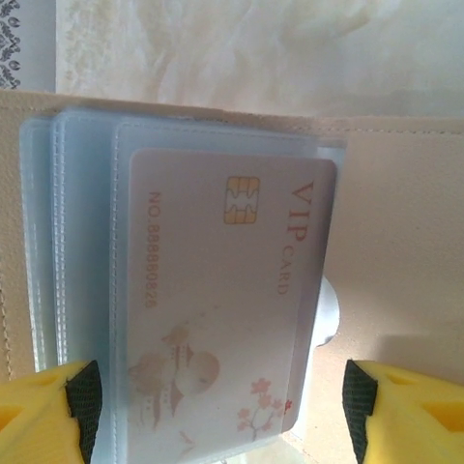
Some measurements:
[request] Which side of the jaws is the tan card holder near (427, 260) on in the picture, left or right?
[reply] right
[request] Taking the white VIP card as reference, does the tan card holder near (427, 260) lie to the right or left of it in the picture?
[reply] right
[request] Would the gripper's fingertips stop short of the white VIP card on a forward move of 40 mm? (Y/N)
[reply] N
